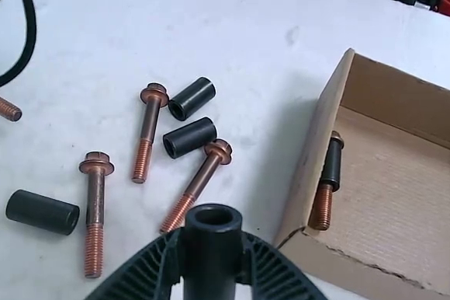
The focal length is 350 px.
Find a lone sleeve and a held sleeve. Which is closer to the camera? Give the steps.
Lone sleeve: at (43, 212), depth ≈ 19.8 cm
Held sleeve: at (207, 268), depth ≈ 12.3 cm
Compare the depths: 12.3 < 19.8
Closer to the camera: held sleeve
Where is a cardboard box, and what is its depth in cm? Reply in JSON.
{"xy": [314, 166], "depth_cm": 20.7}
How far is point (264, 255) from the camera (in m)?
0.116
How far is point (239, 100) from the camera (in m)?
0.285
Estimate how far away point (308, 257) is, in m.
0.207
